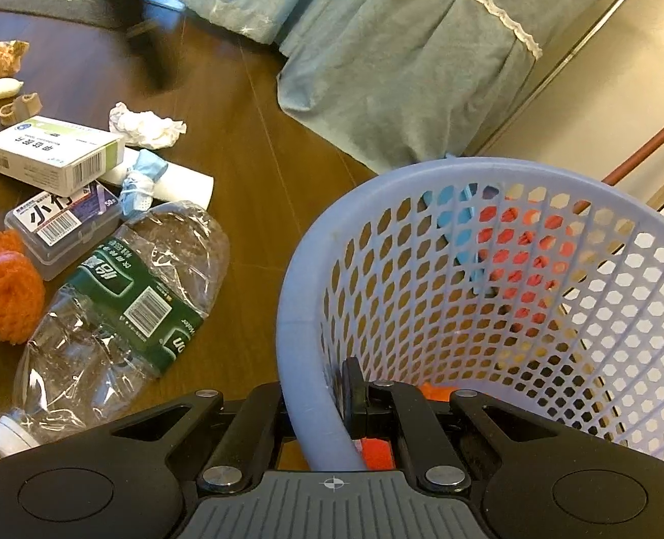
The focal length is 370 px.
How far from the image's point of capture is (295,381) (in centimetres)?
8.6

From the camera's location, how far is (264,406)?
8.3 centimetres

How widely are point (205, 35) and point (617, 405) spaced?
0.911m

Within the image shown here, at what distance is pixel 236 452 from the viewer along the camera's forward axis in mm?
62

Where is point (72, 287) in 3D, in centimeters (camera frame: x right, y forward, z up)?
(-15.4, 18.6, -1.1)

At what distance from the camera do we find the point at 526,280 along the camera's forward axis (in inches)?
8.33

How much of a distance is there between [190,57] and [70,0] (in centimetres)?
33.5

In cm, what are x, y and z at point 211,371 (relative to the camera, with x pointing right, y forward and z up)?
(-8.2, 24.2, -6.9)

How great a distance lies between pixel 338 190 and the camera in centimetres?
52.6

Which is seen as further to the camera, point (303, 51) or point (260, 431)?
point (303, 51)

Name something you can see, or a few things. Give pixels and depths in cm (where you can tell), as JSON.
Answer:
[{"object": "small brown ring", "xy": [20, 107]}, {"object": "bottle", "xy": [126, 310], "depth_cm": 20.3}, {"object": "teal curtain", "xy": [385, 41], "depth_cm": 54.4}, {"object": "white box", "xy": [53, 155], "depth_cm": 20.7}, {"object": "orange scrubber", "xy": [4, 287]}, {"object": "clear case", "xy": [63, 224]}]

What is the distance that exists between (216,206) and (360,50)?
0.398 meters

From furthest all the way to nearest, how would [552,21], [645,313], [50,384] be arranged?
1. [552,21]
2. [645,313]
3. [50,384]

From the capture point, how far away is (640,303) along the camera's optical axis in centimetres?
17.7

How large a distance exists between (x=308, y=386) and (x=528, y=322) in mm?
195

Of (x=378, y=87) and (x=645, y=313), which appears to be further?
(x=378, y=87)

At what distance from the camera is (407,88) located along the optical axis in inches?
22.84

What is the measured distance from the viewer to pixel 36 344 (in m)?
0.158
